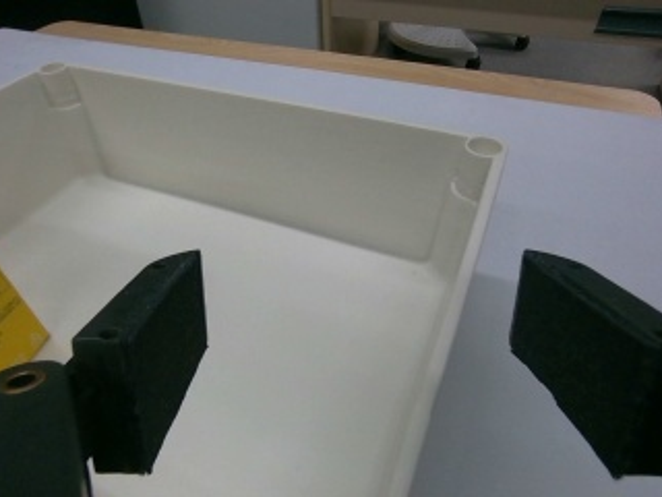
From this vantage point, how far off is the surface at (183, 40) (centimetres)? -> 57.6
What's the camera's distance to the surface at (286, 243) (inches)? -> 10.8
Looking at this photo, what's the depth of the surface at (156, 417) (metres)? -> 0.071
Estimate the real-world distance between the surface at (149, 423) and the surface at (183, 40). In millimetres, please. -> 610
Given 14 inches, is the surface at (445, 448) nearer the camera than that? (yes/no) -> yes
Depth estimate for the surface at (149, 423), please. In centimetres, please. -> 6.9
